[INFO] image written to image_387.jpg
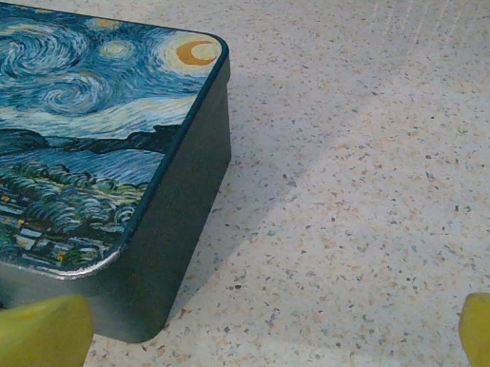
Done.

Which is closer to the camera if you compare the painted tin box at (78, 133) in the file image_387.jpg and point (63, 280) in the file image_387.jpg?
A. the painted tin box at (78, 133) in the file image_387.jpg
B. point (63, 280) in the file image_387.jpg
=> B.
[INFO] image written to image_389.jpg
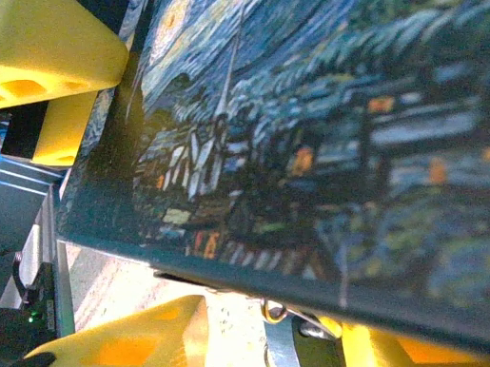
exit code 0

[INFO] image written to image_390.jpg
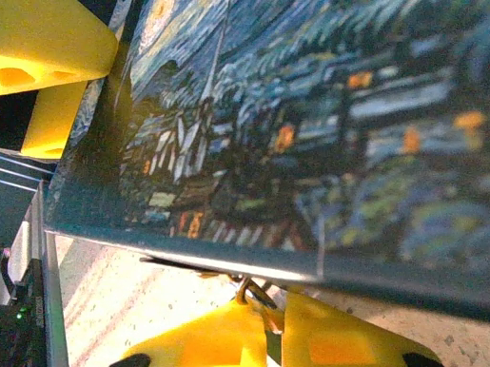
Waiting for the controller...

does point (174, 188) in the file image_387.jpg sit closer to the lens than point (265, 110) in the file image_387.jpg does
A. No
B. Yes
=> B.
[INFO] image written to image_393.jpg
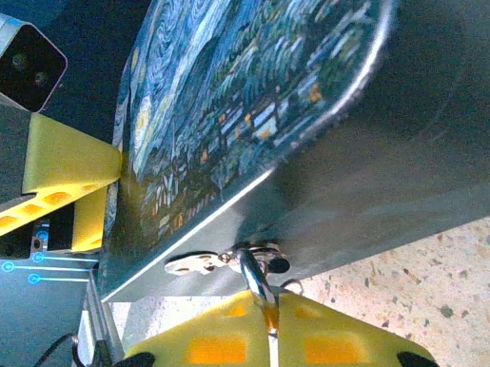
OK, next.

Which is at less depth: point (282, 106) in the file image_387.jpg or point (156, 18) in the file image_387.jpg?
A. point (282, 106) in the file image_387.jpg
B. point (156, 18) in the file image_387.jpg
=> A.
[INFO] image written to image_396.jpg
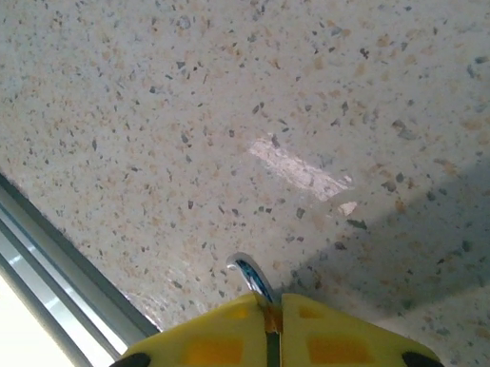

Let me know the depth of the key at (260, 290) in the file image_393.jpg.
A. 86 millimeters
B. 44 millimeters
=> A.
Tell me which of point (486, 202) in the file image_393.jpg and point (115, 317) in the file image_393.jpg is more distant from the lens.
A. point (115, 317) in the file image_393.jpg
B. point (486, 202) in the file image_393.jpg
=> A.
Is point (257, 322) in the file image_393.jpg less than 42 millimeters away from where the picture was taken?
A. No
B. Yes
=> A.
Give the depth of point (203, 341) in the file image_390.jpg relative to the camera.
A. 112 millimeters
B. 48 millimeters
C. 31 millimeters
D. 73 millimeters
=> D.
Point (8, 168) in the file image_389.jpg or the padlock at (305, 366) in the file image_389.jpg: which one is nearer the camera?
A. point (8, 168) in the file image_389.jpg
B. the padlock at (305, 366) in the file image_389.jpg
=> B.
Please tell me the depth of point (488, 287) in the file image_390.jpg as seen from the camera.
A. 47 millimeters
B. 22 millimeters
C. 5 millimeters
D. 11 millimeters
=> B.
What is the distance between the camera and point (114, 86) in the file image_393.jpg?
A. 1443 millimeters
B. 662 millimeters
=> B.
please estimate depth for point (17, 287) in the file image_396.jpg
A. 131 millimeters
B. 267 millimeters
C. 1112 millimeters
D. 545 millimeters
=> B.
